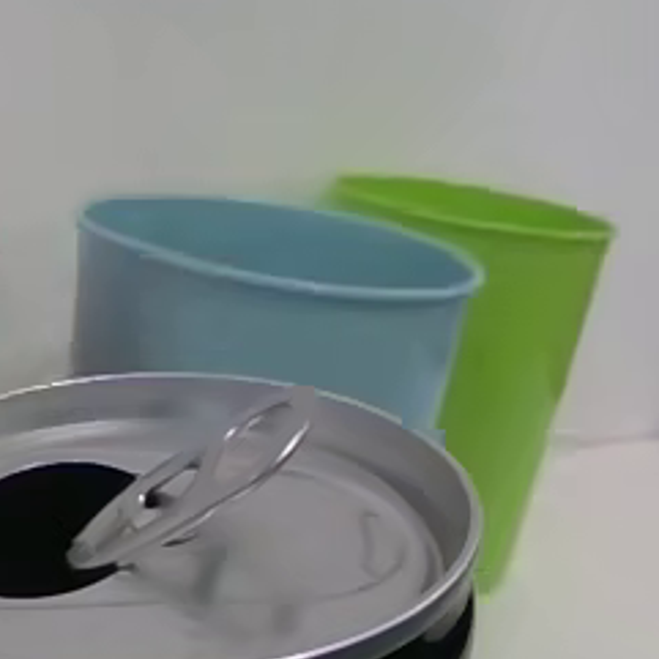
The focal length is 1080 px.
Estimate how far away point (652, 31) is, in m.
0.742
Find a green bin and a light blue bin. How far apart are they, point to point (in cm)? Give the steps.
Green bin: pixel (518, 348), depth ≈ 57.6 cm
Light blue bin: pixel (367, 310), depth ≈ 37.6 cm
Difference in the image plane ≈ 11.6 cm
Depth difference = 57.6 - 37.6 = 20.0 cm
Distance = √(difference in the image plane² + depth difference²) = √(11.6² + 20.0²) = 23.1 cm
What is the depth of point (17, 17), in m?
0.530
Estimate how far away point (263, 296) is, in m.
0.373
